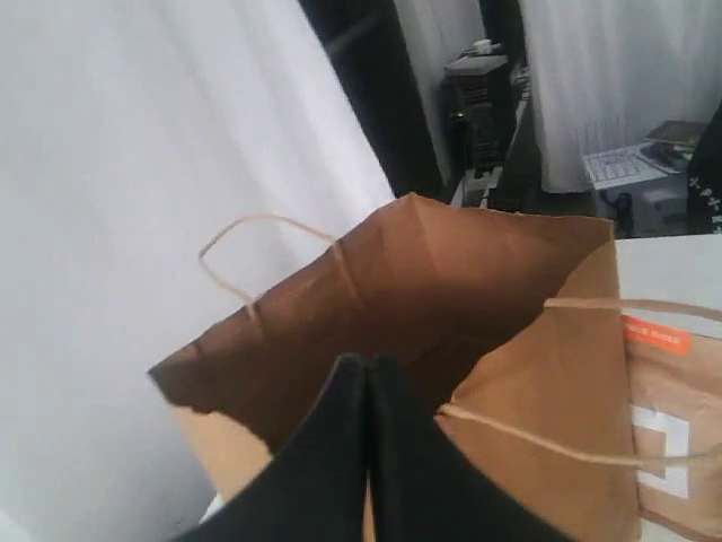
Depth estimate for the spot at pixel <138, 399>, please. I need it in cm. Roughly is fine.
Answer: 57
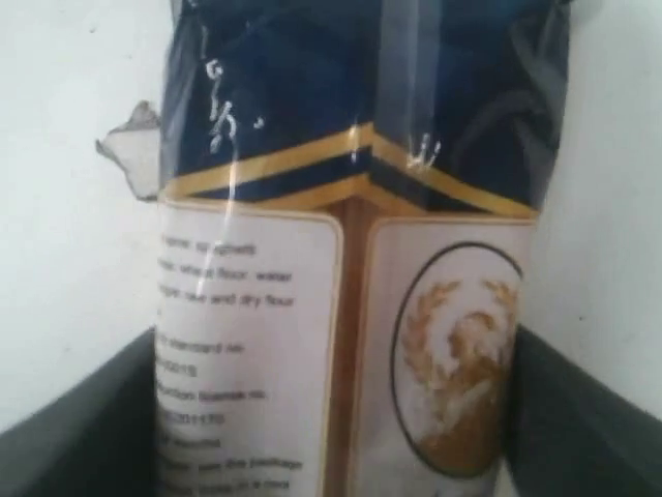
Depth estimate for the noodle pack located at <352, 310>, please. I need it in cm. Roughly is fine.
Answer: 8
